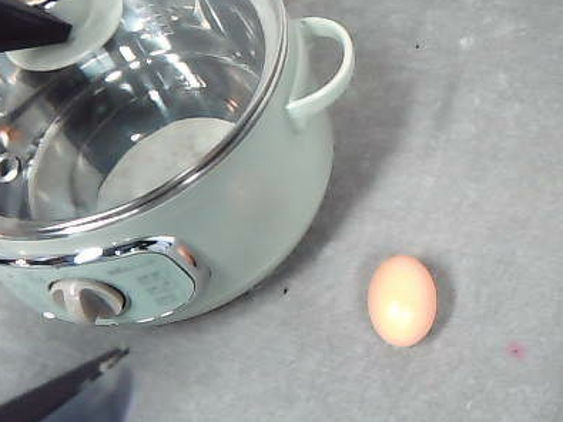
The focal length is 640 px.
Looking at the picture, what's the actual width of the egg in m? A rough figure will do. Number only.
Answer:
0.04
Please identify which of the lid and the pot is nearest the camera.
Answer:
pot
